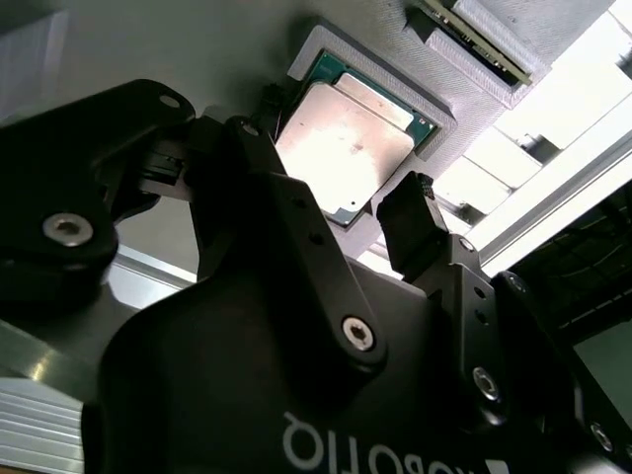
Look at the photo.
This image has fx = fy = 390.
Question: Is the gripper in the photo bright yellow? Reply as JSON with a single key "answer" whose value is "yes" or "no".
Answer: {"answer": "no"}

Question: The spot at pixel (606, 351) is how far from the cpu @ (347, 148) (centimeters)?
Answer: 124.0 centimeters

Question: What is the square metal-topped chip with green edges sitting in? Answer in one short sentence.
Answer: It is sitting in a grey holder.

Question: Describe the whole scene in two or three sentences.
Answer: A black robotic gripper with jointed fingers fills much of the view, with mirrored white lettering on its body. Beyond the fingers, a processor with a shiny metal top and green edges rests in a grey holder. Bright white and metallic surfaces can be seen around it, with a darker area at the right.

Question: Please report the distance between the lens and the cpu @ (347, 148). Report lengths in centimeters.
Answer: 14.3 centimeters

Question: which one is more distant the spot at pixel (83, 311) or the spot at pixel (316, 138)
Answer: The spot at pixel (316, 138)

